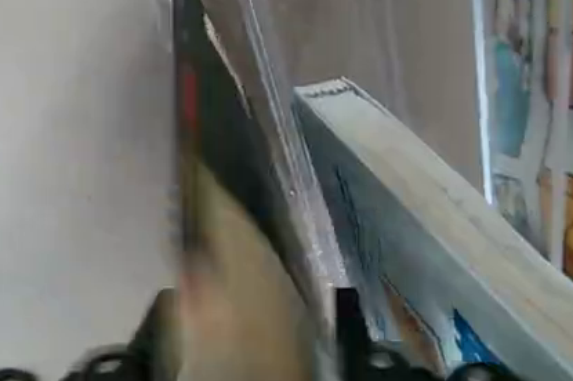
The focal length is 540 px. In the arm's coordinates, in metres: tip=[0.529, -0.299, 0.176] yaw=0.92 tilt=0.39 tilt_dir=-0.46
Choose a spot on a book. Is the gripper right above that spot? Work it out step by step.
Book: at (450, 283)
Where the gripper would land: (262, 308)
Gap right in the picture ≈ 0.046 m
Gap up in the picture ≈ 0.027 m
Picture right, in the arm's axes = (cos(yaw), sin(yaw)) = (cos(0.92), sin(0.92)) = (0.606, 0.796)
Picture up, in the arm's axes = (-sin(yaw), cos(yaw)) = (-0.796, 0.606)
Move = gap right × picture right + gap up × picture up = 0.046 × (0.606, 0.796) + 0.027 × (-0.796, 0.606) = (0.006, 0.053) m
Goal = tip + move = (0.529, -0.299) + (0.006, 0.053) = (0.535, -0.246) m
Distance to move = √(0.006² + 0.053²) = 0.053 m
Lined up (within 0.02 m)? 0.053 ≥ 0.02, so no
